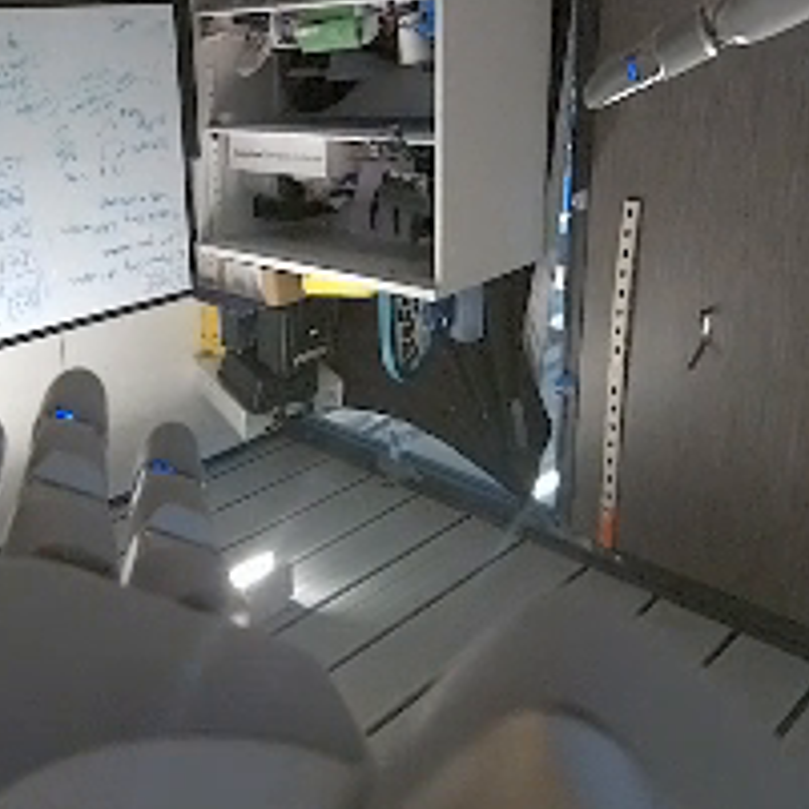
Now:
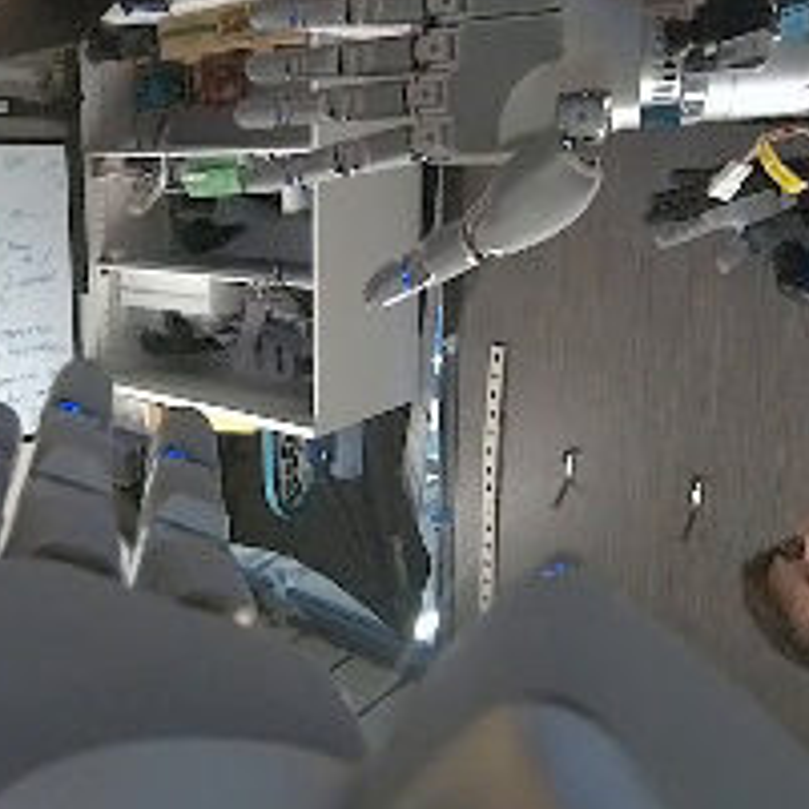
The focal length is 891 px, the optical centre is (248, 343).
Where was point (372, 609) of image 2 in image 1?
[489, 472]
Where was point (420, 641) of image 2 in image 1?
[538, 501]
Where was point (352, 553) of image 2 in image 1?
[468, 416]
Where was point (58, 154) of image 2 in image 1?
[166, 14]
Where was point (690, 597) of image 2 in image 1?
out of view
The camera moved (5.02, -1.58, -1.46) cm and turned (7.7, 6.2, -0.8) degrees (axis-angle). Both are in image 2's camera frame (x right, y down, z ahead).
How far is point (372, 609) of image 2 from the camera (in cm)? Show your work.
Same point in image 1: (489, 472)
Lens distortion: small, but non-square pixels can throw off triangulation
Estimated depth ≈ 247.5 cm
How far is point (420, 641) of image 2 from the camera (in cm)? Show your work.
Same point in image 1: (538, 501)
Lens distortion: small, but non-square pixels can throw off triangulation
Estimated depth ≈ 243.5 cm
